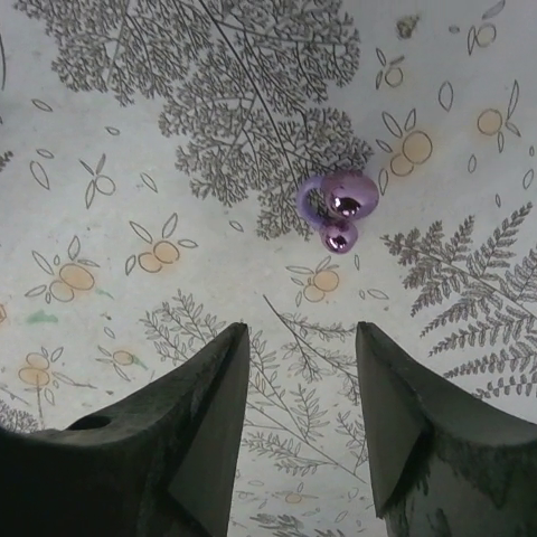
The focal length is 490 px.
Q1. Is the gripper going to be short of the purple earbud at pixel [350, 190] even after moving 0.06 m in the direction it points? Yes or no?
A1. no

